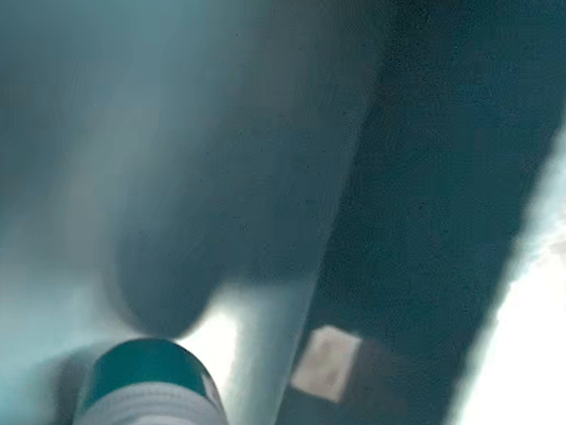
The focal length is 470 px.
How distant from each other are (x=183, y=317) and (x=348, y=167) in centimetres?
5.8

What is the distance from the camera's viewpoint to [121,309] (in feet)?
0.423

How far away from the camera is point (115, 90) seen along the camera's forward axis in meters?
0.116

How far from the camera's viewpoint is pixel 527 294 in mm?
146

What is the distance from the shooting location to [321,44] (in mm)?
122

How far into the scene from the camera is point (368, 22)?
12.2cm

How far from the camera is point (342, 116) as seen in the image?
0.415 ft

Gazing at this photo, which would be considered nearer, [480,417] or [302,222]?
[302,222]

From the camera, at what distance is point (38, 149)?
0.115 meters

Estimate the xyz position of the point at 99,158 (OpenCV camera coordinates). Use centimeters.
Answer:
(-4.9, -1.4, 11.9)

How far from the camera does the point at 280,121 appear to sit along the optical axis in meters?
0.124

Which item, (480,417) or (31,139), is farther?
(480,417)

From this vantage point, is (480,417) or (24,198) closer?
(24,198)

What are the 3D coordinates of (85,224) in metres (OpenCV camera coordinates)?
(-0.054, 0.003, 0.122)

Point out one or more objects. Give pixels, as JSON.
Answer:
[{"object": "open drawer", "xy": [485, 97]}]

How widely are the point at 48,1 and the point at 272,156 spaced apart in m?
0.069

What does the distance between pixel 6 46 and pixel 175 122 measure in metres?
0.049

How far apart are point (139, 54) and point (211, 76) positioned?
19 millimetres
